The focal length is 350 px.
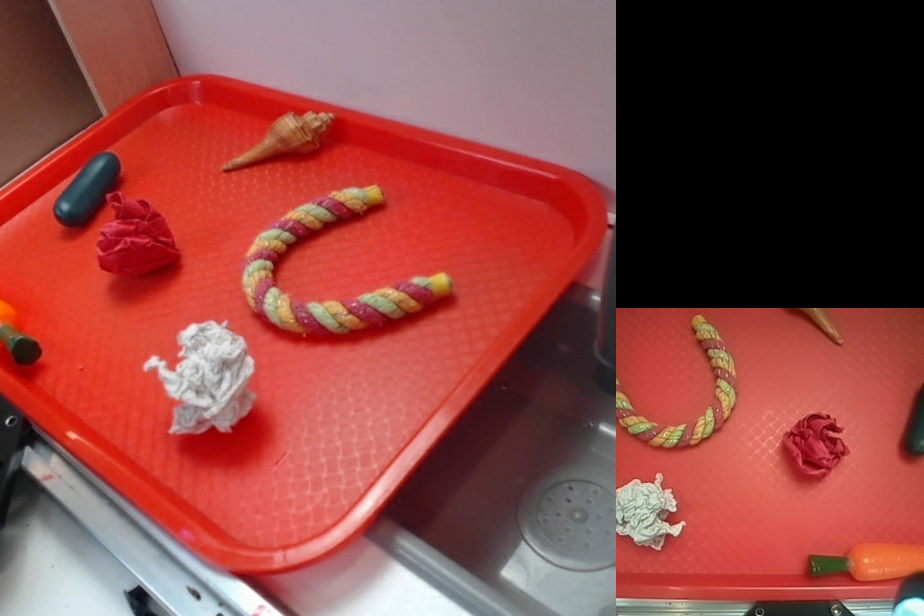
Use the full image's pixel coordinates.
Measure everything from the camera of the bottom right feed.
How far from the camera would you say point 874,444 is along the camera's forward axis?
11.77 inches

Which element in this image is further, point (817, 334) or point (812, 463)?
point (817, 334)

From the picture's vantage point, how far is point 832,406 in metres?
0.30

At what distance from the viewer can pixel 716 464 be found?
29.3cm

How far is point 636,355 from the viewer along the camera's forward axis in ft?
1.01

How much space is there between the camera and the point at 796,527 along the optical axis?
285mm

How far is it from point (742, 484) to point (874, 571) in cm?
12.5

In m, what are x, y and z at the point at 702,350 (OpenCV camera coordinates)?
(-0.059, -0.098, 0.310)

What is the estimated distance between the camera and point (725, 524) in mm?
285

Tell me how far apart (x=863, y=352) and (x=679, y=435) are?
177 millimetres

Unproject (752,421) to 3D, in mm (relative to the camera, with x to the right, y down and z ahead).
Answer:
(-15, -35, 300)

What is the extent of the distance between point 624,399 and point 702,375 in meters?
0.07

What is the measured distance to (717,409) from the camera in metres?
0.29

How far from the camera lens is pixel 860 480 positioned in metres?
0.29

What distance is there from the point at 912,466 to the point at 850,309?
6.02 inches

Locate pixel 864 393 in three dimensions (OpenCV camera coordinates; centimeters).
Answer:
(8.2, -6.1, 30.7)

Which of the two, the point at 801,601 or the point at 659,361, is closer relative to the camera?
the point at 801,601

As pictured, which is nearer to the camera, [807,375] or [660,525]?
[660,525]

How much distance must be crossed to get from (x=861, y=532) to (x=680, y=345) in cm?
22.5

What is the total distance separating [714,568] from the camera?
27.9 centimetres

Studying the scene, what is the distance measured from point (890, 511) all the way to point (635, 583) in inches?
8.50
